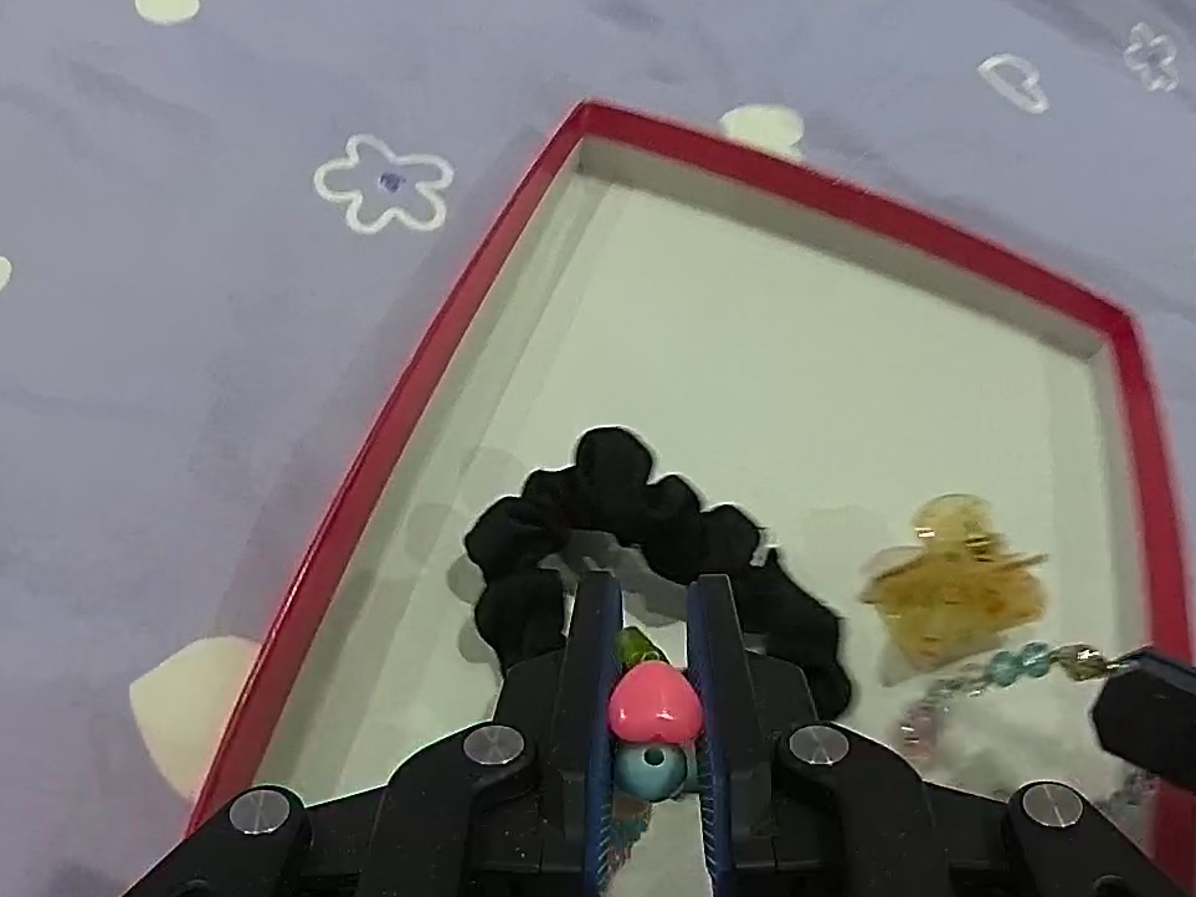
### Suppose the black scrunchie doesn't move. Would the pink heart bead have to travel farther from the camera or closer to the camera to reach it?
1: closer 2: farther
2

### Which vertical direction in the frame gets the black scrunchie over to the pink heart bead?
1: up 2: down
2

